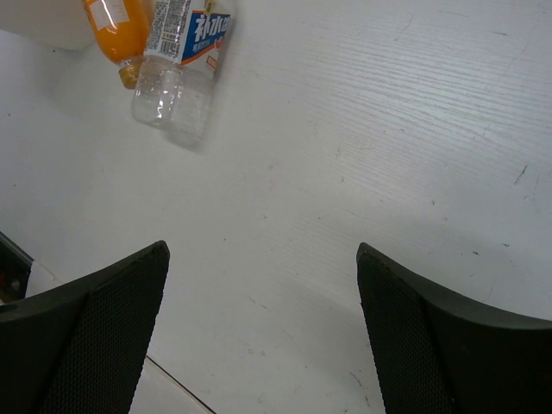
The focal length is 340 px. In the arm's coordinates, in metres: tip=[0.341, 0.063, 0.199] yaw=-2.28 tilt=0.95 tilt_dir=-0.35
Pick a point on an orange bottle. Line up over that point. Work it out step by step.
Orange bottle: at (119, 21)
Spot straight below the gripper: (359, 227)
Error right in the picture ~ -0.248 m
Error up in the picture ~ 0.220 m
Picture right, in the arm's axes = (cos(yaw), sin(yaw)) = (cos(-2.28), sin(-2.28)) = (-0.651, -0.759)
Picture up, in the arm's axes = (-sin(yaw), cos(yaw)) = (0.759, -0.651)
Move = error right * picture right + error up * picture up = -0.248 * (-0.651, -0.759) + 0.220 * (0.759, -0.651) = (0.328, 0.045) m
Goal = tip + move = (0.341, 0.063) + (0.328, 0.045) = (0.669, 0.108) m
Distance to move = sqrt(0.328**2 + 0.045**2) = 0.331 m
Lined up before moving (within 0.02 m)? 0.331 >= 0.02, so no
